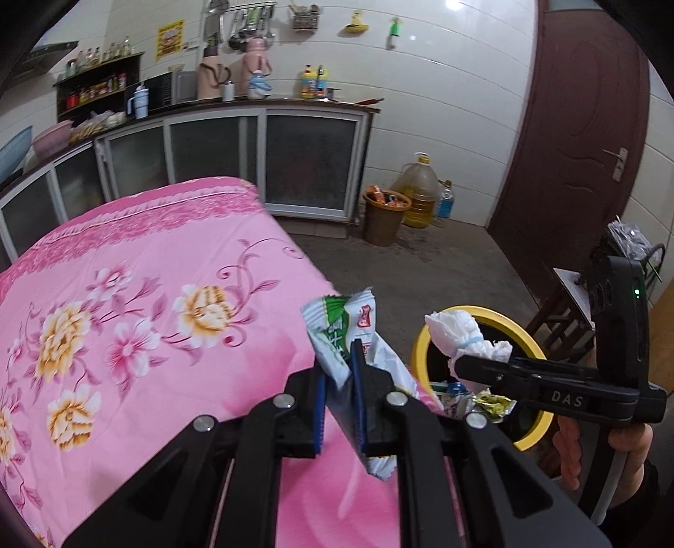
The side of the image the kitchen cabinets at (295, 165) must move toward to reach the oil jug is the right.
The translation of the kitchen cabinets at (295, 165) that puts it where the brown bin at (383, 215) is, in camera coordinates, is 0.457 m to the right, 0.231 m down and 0.143 m forward.
